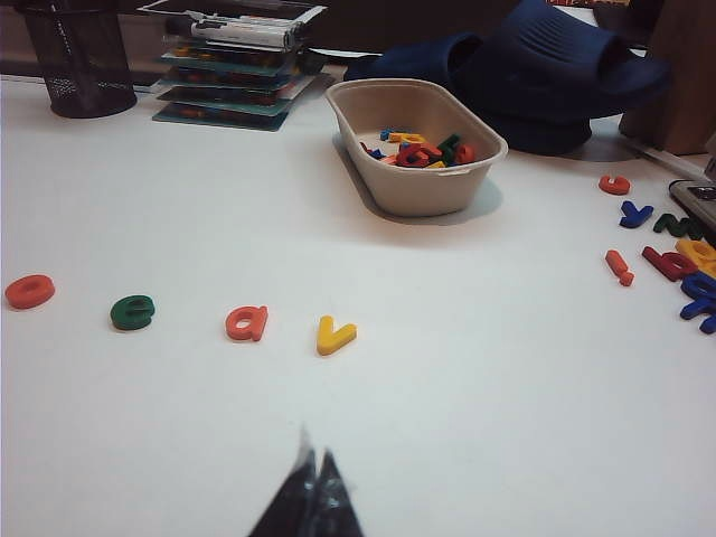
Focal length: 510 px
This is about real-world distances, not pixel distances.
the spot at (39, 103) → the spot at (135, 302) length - 15.1 inches
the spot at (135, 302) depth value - 11.6 inches
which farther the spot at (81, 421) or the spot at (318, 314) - the spot at (318, 314)
